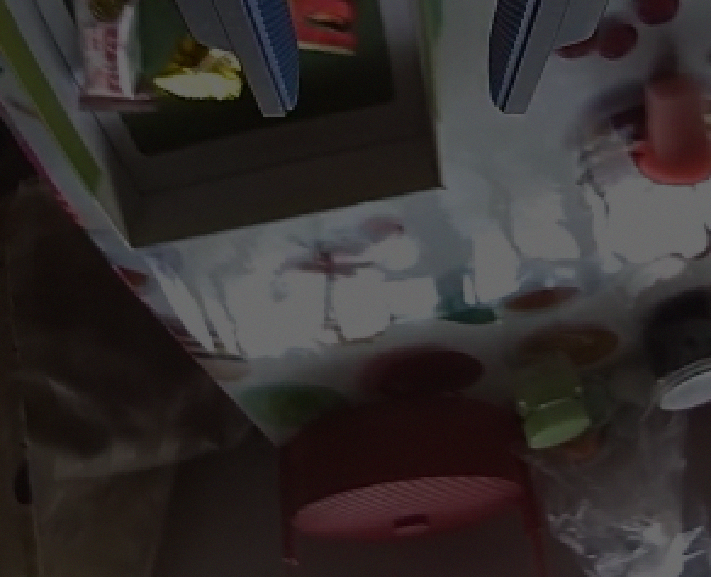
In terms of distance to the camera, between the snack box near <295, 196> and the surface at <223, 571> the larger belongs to the surface at <223, 571>.
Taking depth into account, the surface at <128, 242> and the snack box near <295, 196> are 8 cm apart.
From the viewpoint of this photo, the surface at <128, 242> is 27 cm away.
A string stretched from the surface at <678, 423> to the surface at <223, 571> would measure 54 cm.
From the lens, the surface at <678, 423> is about 48 cm away.
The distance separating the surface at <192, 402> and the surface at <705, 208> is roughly 56 cm.
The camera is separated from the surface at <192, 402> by 68 cm.
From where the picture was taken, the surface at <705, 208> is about 34 cm away.
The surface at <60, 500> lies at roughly 63 cm from the camera.
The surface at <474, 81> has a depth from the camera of 26 cm.
